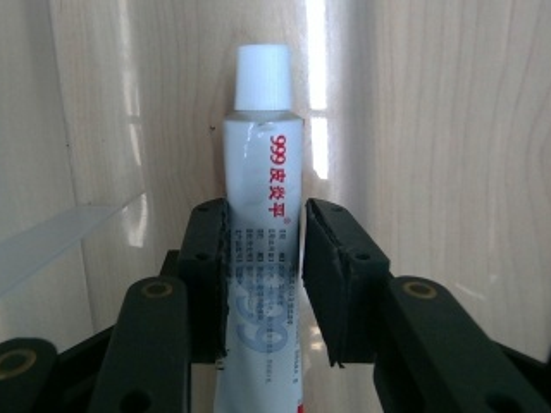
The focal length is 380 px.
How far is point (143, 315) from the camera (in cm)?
6.4
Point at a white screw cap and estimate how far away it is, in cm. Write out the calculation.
Location: (262, 73)
Opposite edges: (262, 45), (262, 109)
Apparent size = 109 - 45 = 64 px
Real size ≈ 1.4 cm
Depth = focal length * real size / apparent size = 380 * 1.4 / 64 = 8.3 cm
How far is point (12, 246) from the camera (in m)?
0.12
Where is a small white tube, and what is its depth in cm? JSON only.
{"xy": [259, 376], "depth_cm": 9.7}
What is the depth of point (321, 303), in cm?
8.8
